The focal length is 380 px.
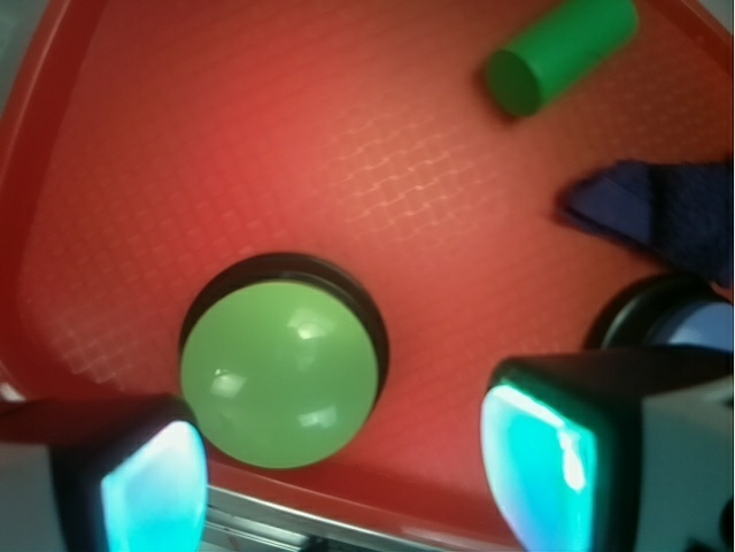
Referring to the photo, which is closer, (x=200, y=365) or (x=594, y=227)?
(x=200, y=365)

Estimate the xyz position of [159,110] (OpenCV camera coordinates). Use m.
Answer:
(-0.076, -0.068, 0.148)

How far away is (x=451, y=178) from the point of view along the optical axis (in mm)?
160

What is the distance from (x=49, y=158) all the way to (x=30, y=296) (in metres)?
0.06

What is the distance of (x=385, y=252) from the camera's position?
0.16 metres

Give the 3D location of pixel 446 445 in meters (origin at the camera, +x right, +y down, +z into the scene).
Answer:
(0.045, 0.076, 0.174)

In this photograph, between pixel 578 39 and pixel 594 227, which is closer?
pixel 578 39

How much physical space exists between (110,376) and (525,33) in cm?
21.7

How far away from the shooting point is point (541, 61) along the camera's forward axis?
132 millimetres

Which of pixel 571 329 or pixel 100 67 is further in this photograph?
pixel 571 329

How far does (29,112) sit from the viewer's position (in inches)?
5.16

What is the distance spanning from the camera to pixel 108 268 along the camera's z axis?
0.15m

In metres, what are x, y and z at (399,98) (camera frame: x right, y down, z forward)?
(0.021, -0.076, 0.155)

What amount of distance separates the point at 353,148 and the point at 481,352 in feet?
0.34

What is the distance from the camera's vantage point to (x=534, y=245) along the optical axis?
0.546 feet

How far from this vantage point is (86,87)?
5.66 inches

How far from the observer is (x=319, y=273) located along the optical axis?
0.14 m

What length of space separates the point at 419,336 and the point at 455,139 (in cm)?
8.5

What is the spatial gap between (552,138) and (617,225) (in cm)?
4.7

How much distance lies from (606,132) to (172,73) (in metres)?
0.19

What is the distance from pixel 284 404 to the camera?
5.14 inches
